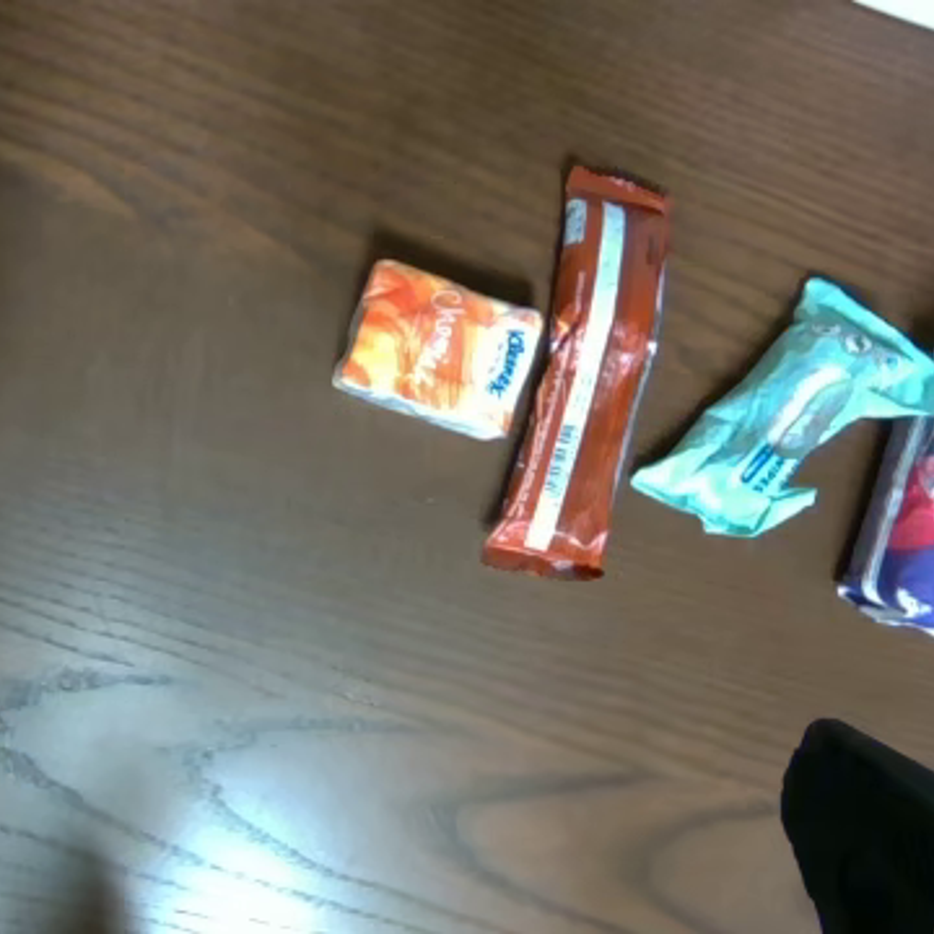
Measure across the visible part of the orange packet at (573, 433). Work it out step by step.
Actual size ≈ 17.2 cm
Edge pixels: (542, 574), (629, 182)
Size in the image = √((629 − 542)² + (574 − 182)²) = 402 px
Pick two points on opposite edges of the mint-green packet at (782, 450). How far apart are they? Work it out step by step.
Actual size ≈ 12.0 cm
Edge pixels: (709, 532), (892, 327)
Size in the image = √((892 − 709)² + (532 − 327)²) = 275 px
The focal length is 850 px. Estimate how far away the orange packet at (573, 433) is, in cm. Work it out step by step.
Depth = focal length × actual size ÷ size in the image = 850 × 17.2 ÷ 402 = 36.4 cm
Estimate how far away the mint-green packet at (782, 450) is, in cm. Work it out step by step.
Depth = focal length × actual size ÷ size in the image = 850 × 12.0 ÷ 275 = 37.1 cm
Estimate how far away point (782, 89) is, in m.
0.378
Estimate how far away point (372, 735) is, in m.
0.370
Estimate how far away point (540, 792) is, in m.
0.381
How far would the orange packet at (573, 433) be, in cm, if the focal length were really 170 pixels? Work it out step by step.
Depth = focal length × actual size ÷ size in the image = 170 × 17.2 ÷ 402 = 7.3 cm
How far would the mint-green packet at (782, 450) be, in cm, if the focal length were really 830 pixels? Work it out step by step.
Depth = focal length × actual size ÷ size in the image = 830 × 12.0 ÷ 275 = 36.2 cm
